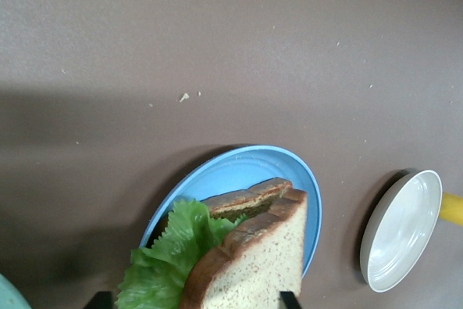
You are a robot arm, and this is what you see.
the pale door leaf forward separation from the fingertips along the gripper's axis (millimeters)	Not in frame.
crinkled lettuce leaf in frame	Yes.
